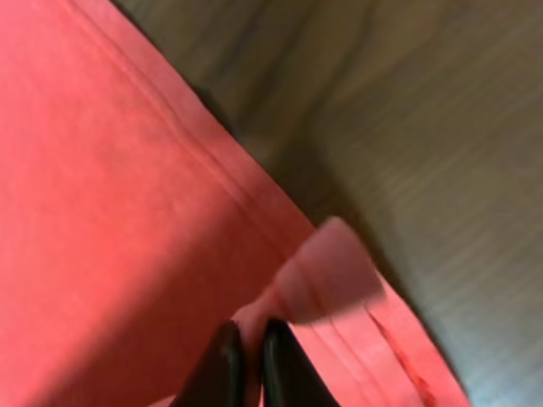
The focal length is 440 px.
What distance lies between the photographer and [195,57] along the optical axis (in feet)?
0.618

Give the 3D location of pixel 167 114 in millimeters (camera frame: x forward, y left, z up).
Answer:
(192, 46, 40)

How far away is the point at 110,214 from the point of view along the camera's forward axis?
0.197 metres

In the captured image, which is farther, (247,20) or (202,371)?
(247,20)

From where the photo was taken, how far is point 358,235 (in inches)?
7.16

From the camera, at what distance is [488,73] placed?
17.0cm

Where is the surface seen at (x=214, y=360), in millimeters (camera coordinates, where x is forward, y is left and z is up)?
(75, 10, -27)

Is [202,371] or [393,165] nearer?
[202,371]

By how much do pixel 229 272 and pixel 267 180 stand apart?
4.3cm

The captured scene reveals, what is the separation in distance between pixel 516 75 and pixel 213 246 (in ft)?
0.451

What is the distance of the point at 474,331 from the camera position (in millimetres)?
177

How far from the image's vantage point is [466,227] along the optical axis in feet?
0.574

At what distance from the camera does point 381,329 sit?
0.182 m

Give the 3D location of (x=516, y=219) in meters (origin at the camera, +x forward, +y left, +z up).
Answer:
(0.172, -0.093, -0.006)

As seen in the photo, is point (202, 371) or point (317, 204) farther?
point (317, 204)

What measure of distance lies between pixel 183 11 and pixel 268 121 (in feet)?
0.203

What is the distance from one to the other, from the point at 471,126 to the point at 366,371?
10.6cm

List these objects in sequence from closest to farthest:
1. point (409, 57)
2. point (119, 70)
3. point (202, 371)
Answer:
point (202, 371), point (409, 57), point (119, 70)

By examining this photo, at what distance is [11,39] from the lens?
20.2cm

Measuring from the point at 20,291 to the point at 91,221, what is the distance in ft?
0.172

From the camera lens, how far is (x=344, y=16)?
6.97 inches

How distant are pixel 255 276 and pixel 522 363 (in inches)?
4.27

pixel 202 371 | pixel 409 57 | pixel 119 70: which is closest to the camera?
pixel 202 371
